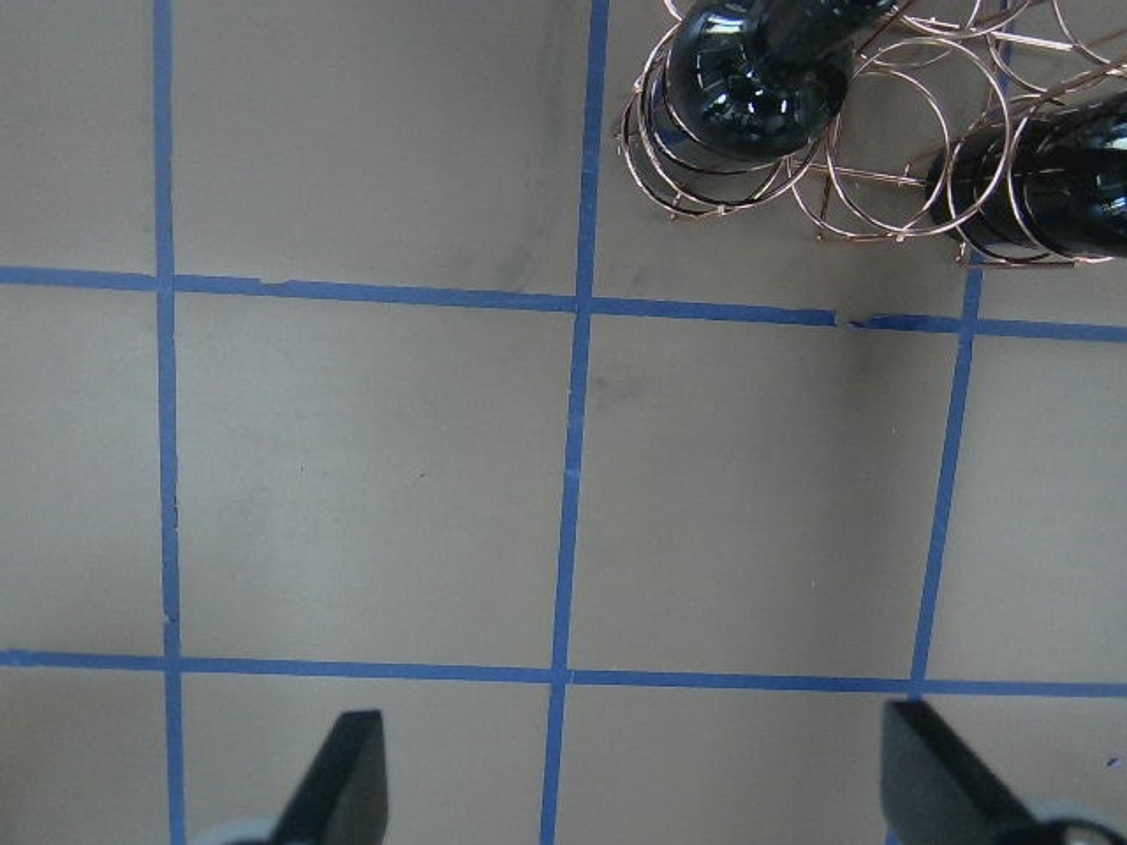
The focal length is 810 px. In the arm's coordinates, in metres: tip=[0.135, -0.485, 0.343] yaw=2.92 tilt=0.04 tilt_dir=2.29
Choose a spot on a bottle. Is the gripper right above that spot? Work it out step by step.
Bottle: pixel (1069, 157)
Going straight down, the gripper lands at: (568, 451)
Gap right in the picture ≈ 0.211 m
Gap up in the picture ≈ 0.147 m
Picture right, in the arm's axes = (cos(yaw), sin(yaw)) = (cos(2.92), sin(2.92)) = (-0.976, 0.220)
Picture up, in the arm's axes = (-sin(yaw), cos(yaw)) = (-0.220, -0.976)
Move = gap right × picture right + gap up × picture up = 0.211 × (-0.976, 0.220) + 0.147 × (-0.220, -0.976) = (-0.238, -0.097) m
Target = tip + move = (0.135, -0.485) + (-0.238, -0.097) = (-0.103, -0.582) m
Distance to move = √((-0.238)² + (-0.097)²) = 0.257 m
Lined up (within 0.02 m)? 0.257 ≥ 0.02, so no
